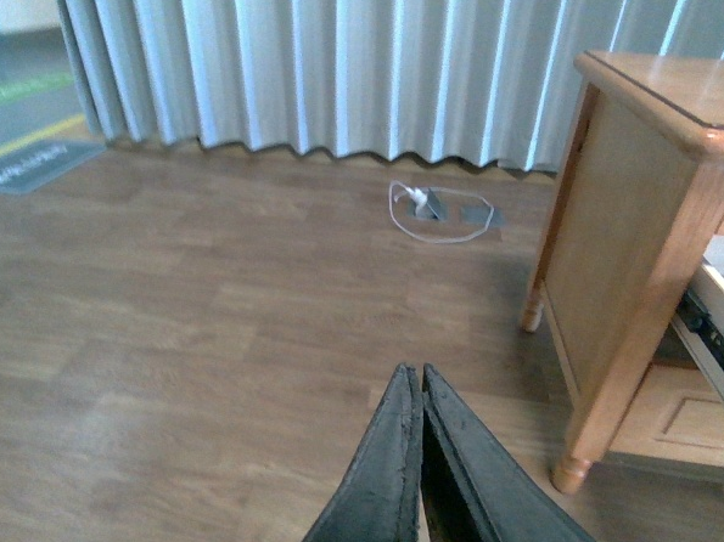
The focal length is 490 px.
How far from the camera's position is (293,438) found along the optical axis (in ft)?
2.50

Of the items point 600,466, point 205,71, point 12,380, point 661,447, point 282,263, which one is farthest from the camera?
point 205,71

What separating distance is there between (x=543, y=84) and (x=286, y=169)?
2.993ft

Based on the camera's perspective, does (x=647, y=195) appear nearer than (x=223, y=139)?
Yes

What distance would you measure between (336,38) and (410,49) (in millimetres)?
246

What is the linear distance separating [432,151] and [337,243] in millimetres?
656

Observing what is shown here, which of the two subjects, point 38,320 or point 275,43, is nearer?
point 38,320

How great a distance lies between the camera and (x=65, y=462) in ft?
2.33

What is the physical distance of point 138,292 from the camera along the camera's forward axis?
1.09 m

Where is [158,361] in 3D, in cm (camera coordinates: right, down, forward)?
(-38.2, 17.0, 90.5)

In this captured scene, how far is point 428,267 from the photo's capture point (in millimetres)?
1214

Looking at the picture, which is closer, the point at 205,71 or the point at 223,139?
the point at 205,71

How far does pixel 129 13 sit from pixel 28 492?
1.58m

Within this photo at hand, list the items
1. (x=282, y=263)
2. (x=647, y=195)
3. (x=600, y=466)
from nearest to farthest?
(x=647, y=195), (x=600, y=466), (x=282, y=263)

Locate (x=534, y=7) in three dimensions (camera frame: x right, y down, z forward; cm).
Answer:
(54.0, -82.3, 152.3)

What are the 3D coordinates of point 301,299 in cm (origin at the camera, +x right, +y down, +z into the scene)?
(-13.5, 6.4, 108.2)

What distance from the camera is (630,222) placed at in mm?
531

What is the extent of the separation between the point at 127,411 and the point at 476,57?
4.786ft

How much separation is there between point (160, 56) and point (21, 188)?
2.127ft

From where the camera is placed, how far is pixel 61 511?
0.65 metres

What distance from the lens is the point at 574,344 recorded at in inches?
27.56

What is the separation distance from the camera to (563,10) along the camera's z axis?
147.3cm

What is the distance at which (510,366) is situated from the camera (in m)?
0.92
